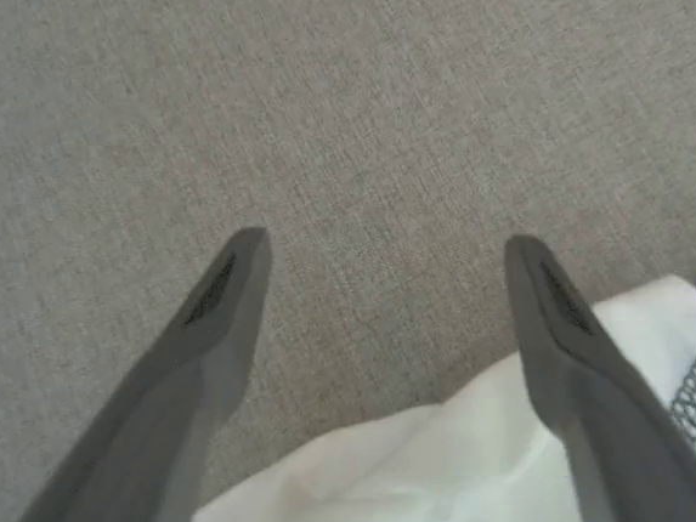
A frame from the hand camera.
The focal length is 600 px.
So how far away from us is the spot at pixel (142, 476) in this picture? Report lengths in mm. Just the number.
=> 69
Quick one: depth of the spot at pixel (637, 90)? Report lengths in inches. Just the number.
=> 6.7
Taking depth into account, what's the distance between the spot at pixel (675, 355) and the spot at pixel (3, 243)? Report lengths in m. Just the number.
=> 0.173
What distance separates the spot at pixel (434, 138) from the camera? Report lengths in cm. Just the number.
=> 16.7
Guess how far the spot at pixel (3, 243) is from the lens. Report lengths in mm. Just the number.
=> 168
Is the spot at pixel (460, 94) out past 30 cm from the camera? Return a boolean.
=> false
